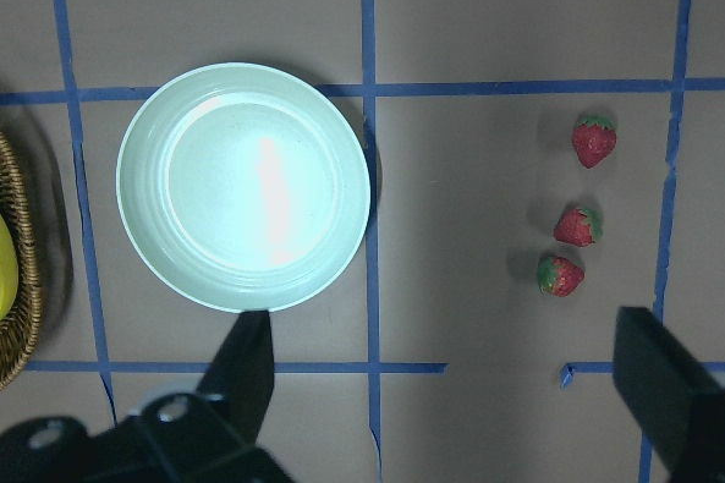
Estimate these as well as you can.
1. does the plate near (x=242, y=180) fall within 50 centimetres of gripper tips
yes
